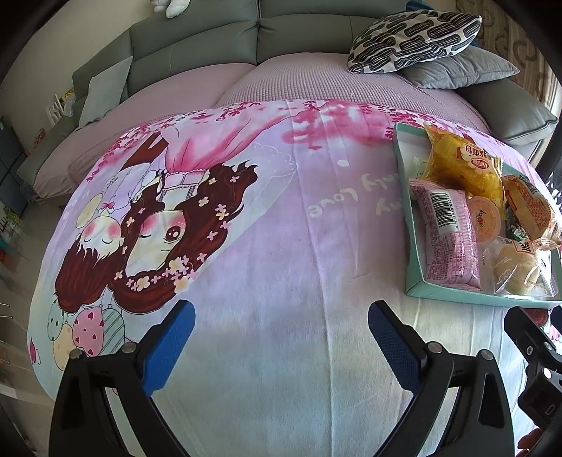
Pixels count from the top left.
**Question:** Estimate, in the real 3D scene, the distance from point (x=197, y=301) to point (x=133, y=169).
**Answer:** 25.1 centimeters

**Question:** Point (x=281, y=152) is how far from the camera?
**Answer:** 25.6 centimeters

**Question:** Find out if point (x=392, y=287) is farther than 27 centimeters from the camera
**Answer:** no

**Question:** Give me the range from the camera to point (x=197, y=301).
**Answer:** 17.0 centimeters

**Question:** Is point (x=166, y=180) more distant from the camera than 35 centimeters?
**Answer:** no

